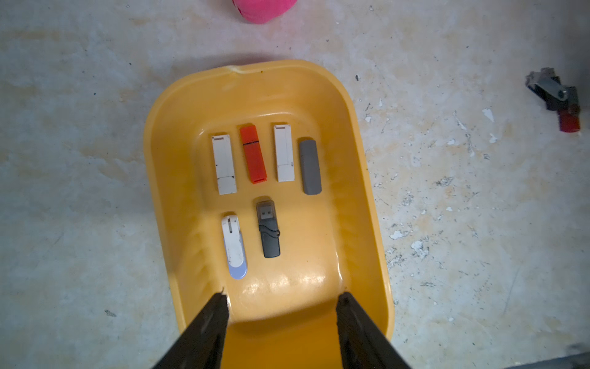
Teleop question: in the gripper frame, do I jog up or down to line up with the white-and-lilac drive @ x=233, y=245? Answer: down
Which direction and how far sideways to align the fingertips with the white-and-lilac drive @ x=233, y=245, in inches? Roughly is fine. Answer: left 2 inches
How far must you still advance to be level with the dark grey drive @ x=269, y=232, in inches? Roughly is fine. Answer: 4 inches
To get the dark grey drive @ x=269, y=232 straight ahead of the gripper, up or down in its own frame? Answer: down
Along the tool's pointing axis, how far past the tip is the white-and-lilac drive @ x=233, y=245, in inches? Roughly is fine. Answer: 4 inches
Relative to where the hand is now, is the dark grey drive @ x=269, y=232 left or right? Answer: left
